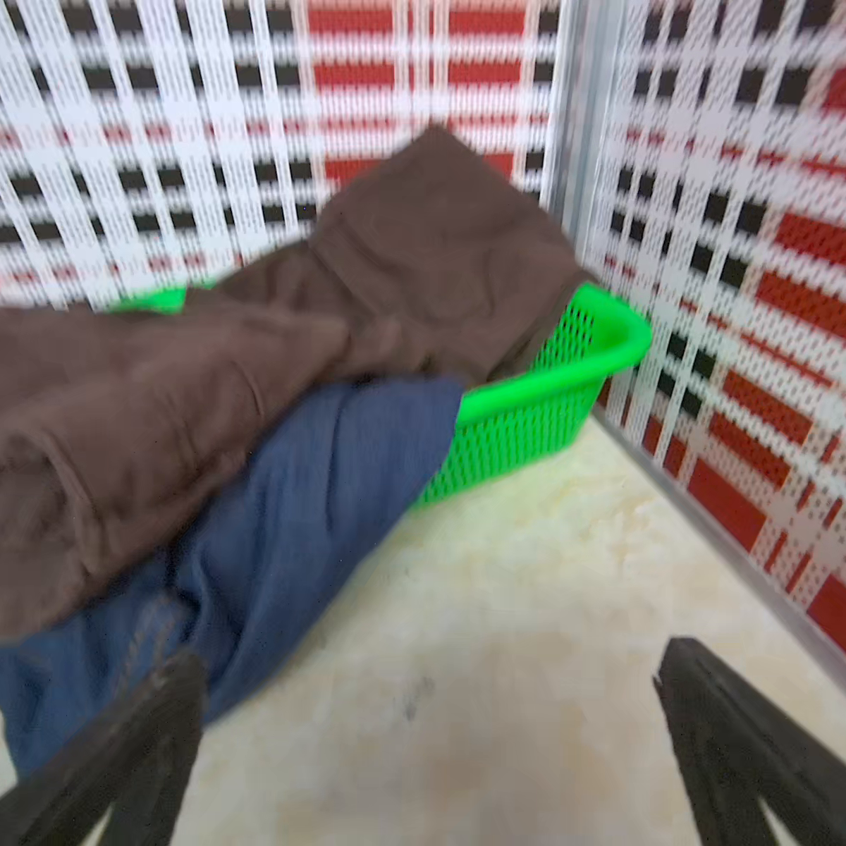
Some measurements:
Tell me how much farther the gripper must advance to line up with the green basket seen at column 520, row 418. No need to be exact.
22 centimeters
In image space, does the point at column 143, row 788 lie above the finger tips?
no
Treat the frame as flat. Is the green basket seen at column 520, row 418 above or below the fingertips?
above
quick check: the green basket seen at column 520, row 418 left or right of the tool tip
right
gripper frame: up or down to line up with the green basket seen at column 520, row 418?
down
